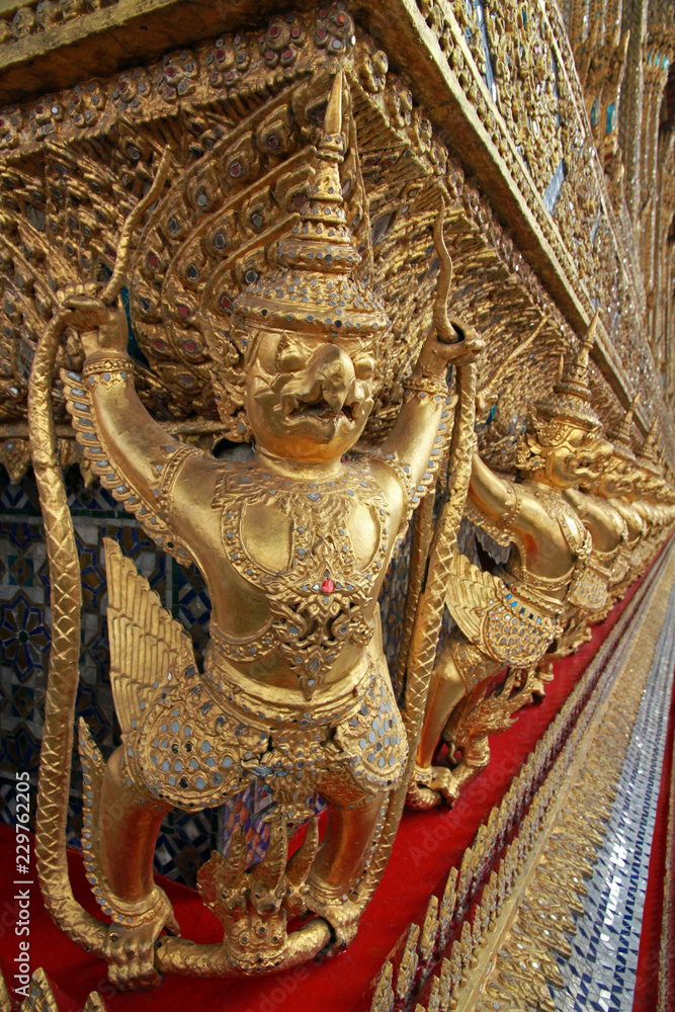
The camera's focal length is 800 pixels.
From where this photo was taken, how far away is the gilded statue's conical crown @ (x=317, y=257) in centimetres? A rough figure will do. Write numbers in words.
Eighty-five centimetres
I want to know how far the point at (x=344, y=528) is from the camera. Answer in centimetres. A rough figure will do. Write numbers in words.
Eighty-nine centimetres
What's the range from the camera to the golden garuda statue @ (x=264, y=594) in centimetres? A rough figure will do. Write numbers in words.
Eighty-seven centimetres
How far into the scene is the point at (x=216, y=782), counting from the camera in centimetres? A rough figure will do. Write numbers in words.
Ninety-one centimetres
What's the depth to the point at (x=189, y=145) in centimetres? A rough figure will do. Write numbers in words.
Ninety-two centimetres
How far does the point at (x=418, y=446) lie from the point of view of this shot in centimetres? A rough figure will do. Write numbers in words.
One hundred six centimetres
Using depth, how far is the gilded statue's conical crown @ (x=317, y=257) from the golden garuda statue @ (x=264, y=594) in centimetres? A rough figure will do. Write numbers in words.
Thirty-six centimetres
